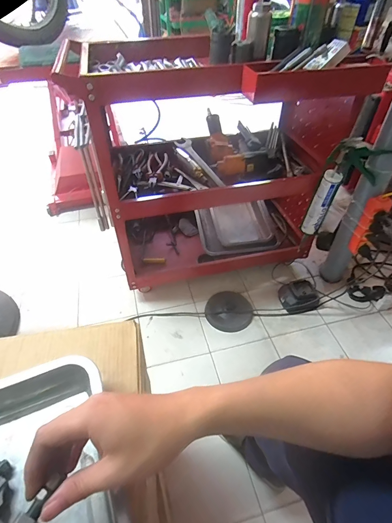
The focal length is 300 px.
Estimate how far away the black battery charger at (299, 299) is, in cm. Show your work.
Opposite edges: (278, 296), (320, 296)
Real size ≈ 14.5 cm
Size in pixels = 320 - 278 = 42 px
Distance = focal length × real size / size in pixels = 300 × 14.5 / 42 = 103.6 cm
